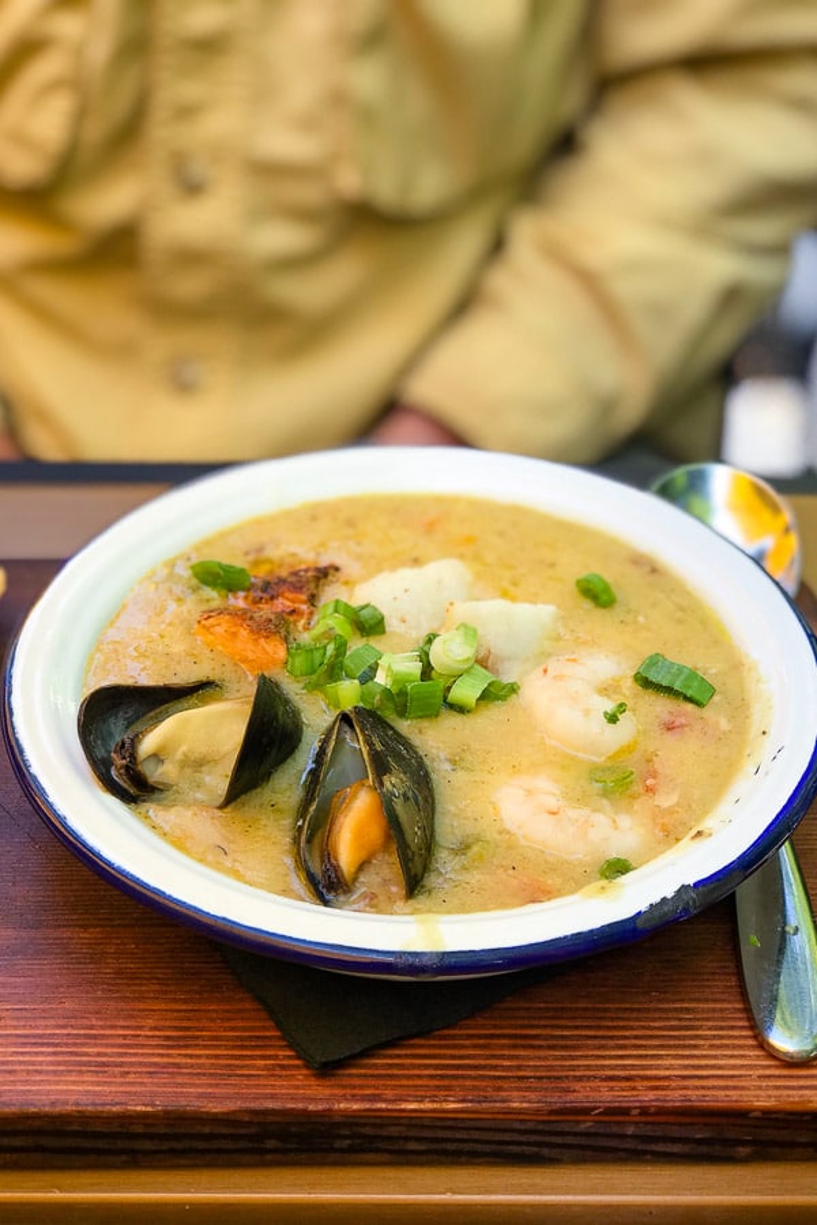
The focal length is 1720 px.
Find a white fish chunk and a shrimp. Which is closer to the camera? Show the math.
White fish chunk: at (415, 595), depth ≈ 44.0 cm
Shrimp: at (567, 822), depth ≈ 38.1 cm
Compare the depths: 38.1 < 44.0
Answer: shrimp
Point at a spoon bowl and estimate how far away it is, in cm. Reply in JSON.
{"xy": [740, 515], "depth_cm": 52.4}
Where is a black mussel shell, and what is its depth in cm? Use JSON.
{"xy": [157, 705], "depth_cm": 40.1}
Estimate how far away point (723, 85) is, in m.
0.623
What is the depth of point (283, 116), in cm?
57.9
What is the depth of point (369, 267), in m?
0.618
